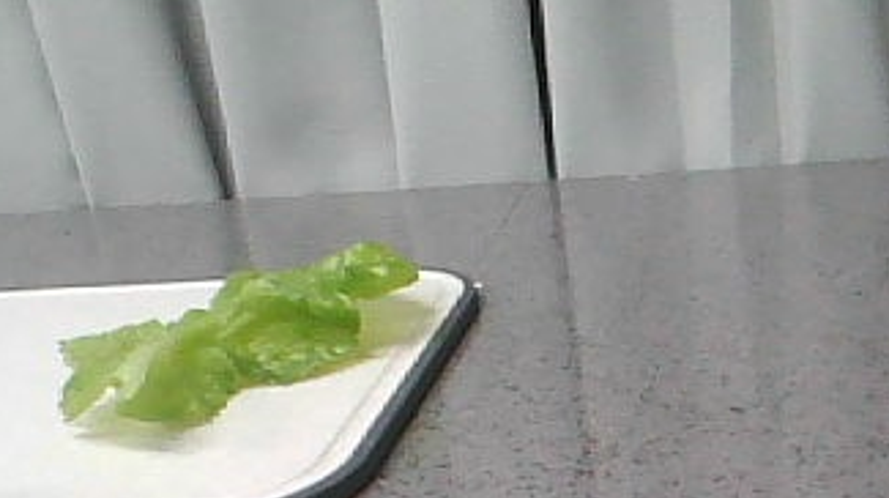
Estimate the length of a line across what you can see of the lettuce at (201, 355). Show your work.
Actual size ≈ 13.4 cm
Endpoints: (61, 410), (417, 271)
Size in pixels = √((417 - 61)² + (410 - 271)²) = 382 px
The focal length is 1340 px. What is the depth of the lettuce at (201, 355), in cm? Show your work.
Depth = focal length · actual size / size in pixels = 1340 · 13.4 / 382 = 47.0 cm
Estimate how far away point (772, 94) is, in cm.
75.3
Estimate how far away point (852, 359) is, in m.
0.47
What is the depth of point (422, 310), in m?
0.54
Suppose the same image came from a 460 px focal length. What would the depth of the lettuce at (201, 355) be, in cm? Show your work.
Depth = focal length · actual size / size in pixels = 460 · 13.4 / 382 = 16.1 cm
